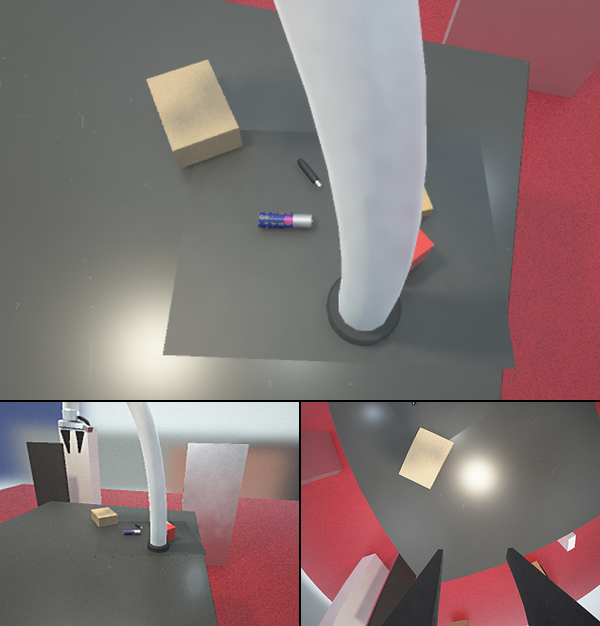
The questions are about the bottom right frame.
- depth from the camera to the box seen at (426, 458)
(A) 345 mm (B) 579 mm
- (A) 345 mm
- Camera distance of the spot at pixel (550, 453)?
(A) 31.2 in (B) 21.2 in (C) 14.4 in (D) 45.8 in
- (C) 14.4 in
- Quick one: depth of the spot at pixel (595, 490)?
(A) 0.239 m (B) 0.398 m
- (B) 0.398 m
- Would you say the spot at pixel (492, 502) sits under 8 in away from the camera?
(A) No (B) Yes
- (A) No
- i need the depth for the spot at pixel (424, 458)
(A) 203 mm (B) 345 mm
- (B) 345 mm
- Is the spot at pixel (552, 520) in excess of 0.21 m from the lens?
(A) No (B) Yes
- (B) Yes
